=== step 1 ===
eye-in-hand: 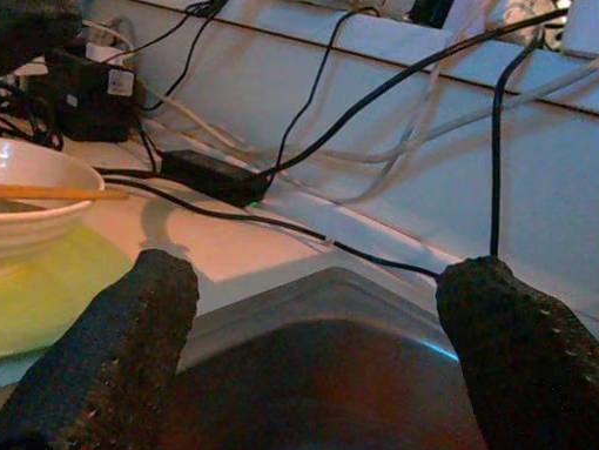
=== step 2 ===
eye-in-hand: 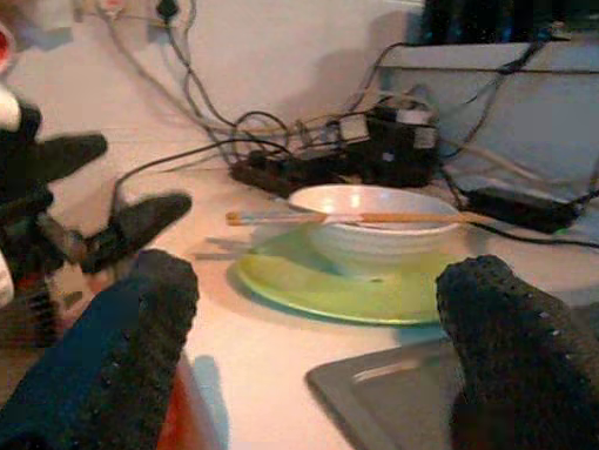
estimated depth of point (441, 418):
28 cm
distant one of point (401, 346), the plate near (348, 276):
the plate near (348, 276)
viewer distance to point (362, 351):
35 cm
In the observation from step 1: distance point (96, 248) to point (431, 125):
31 cm
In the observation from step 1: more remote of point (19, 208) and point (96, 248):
point (96, 248)
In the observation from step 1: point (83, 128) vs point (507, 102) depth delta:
28 cm
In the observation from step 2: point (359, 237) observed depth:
39 cm
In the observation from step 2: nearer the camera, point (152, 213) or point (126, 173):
point (152, 213)
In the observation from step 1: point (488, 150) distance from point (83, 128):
51 cm
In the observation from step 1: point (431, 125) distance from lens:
44 cm
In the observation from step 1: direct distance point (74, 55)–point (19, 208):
44 cm
